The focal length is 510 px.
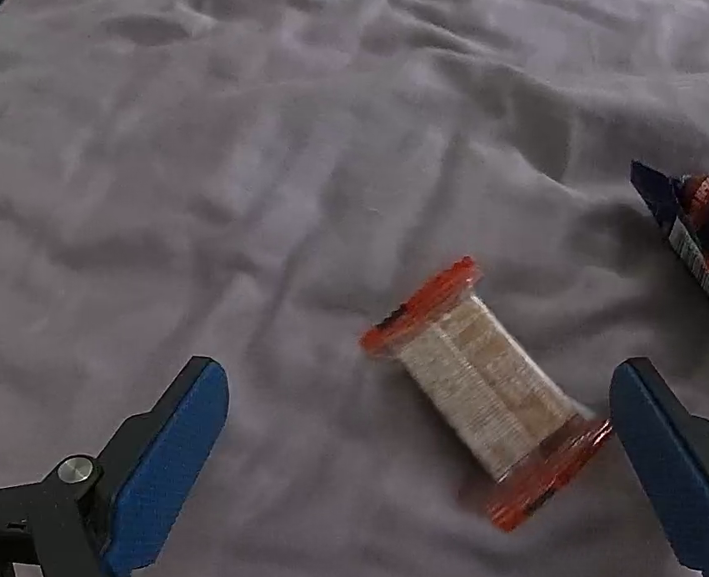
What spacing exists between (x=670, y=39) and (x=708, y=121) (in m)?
0.048

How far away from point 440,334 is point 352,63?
0.106 meters

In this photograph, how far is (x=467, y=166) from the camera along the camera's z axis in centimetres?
14.5

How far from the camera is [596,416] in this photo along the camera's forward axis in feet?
0.367

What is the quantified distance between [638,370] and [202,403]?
9.3 centimetres

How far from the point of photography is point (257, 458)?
121mm

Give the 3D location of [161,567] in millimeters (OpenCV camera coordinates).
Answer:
(-51, 73, 113)

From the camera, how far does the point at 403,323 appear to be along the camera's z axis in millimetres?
128

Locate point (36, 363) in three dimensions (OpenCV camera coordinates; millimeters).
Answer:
(-100, 27, 138)

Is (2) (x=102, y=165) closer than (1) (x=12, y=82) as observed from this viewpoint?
Yes

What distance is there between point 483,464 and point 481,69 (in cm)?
12.4

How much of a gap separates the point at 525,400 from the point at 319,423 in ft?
0.161

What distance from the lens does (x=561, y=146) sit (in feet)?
0.466

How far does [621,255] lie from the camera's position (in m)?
0.128

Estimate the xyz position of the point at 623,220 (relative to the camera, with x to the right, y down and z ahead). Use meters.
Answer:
(0.077, -0.018, 0.132)

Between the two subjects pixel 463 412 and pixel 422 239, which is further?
pixel 422 239

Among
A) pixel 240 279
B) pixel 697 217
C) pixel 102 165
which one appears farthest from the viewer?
pixel 102 165

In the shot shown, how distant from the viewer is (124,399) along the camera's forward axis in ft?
0.428

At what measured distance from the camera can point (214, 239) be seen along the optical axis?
0.147 metres

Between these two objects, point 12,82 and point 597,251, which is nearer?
point 597,251

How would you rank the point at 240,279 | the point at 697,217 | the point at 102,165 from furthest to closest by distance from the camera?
1. the point at 102,165
2. the point at 240,279
3. the point at 697,217

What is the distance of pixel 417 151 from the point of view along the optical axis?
14.9cm

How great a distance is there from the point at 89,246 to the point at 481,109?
0.444 feet
